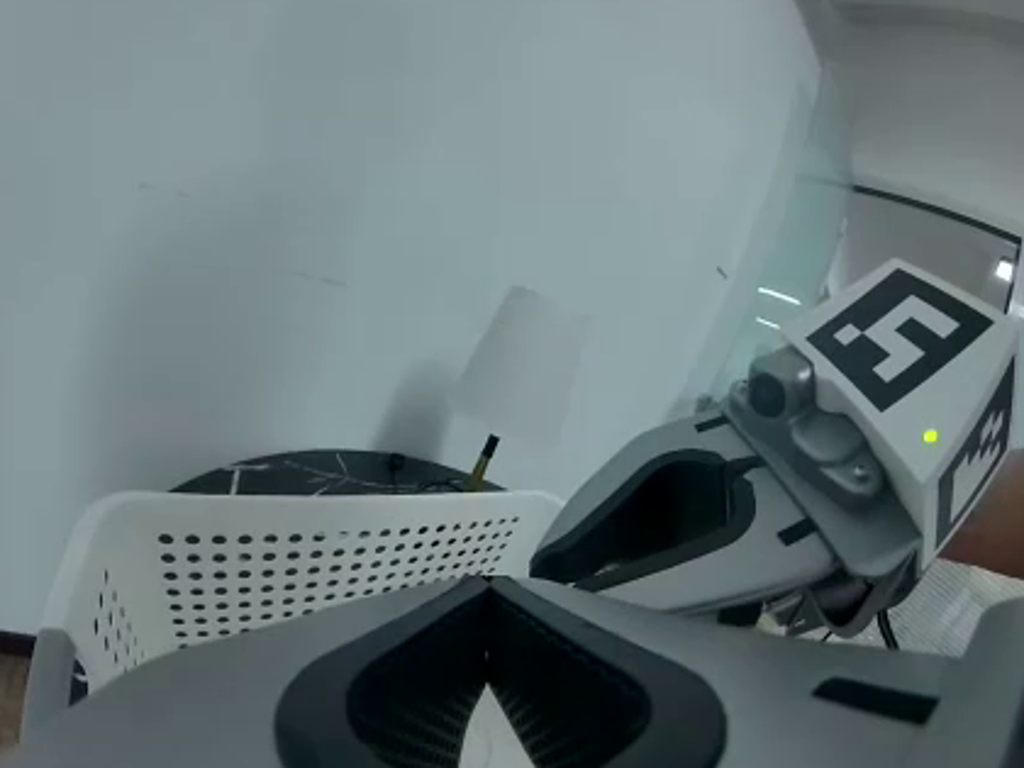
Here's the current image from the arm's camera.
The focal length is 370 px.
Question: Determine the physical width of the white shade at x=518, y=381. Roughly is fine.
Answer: about 13 centimeters

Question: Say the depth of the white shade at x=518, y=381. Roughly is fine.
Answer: about 43 centimeters

